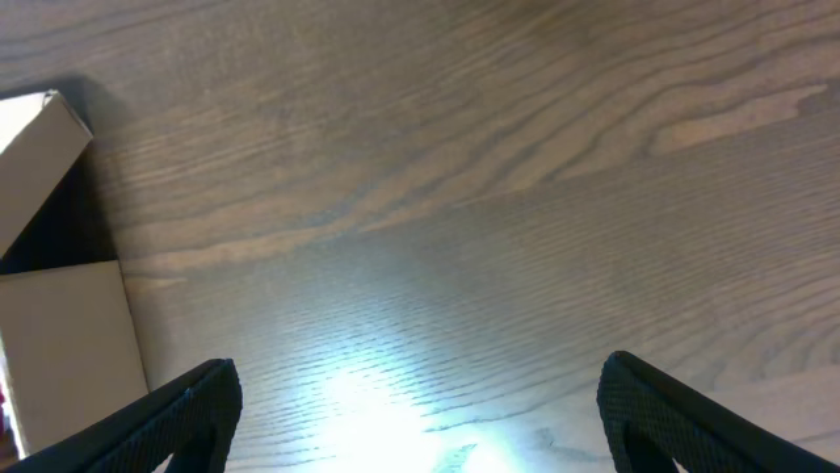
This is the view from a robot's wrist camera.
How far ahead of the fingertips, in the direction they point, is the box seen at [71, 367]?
About 15cm
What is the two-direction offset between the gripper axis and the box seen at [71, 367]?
Left: 23cm, then down: 13cm
